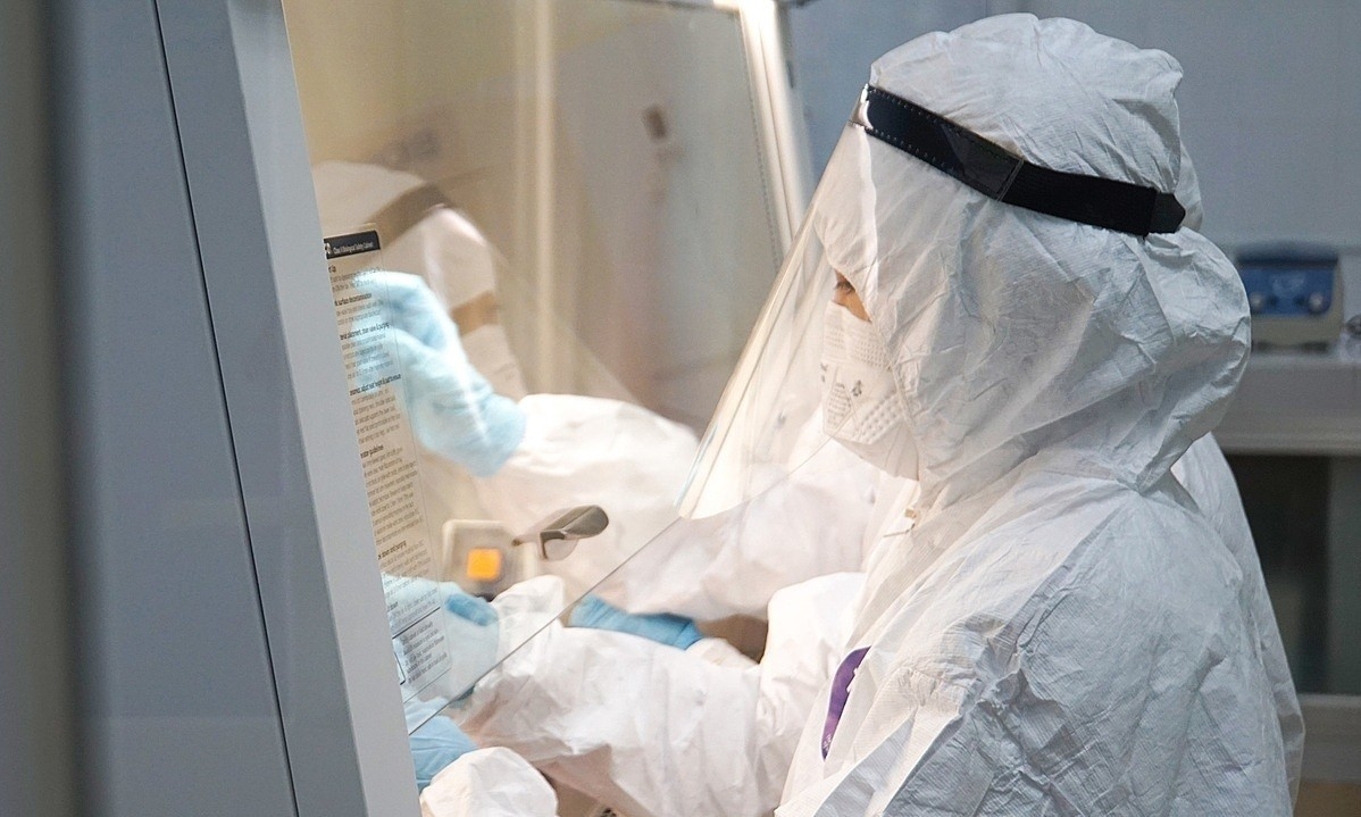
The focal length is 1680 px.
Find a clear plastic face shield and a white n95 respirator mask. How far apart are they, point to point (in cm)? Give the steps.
Clear plastic face shield: pixel (894, 294), depth ~ 108.7 cm
White n95 respirator mask: pixel (863, 396), depth ~ 115.7 cm
Difference across the image ~ 6.6 cm
Depth difference = 115.7 - 108.7 = 7.0 cm
Total distance = sqrt(difference across the image**2 + depth difference**2) = sqrt(6.6**2 + 7.0**2) = 9.6 cm
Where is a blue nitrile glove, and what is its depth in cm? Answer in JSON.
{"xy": [444, 377], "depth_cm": 98.0}
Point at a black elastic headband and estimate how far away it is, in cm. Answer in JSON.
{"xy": [1016, 171], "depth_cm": 103.7}
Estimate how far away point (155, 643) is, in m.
0.816
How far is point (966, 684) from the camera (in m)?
0.935
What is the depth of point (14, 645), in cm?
83.3
